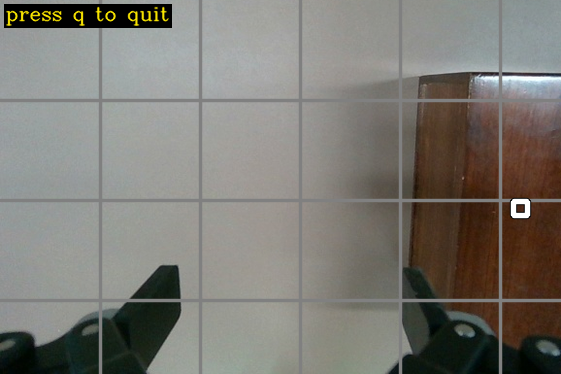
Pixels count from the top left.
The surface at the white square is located 34.7 cm from the end effector's fingertips.
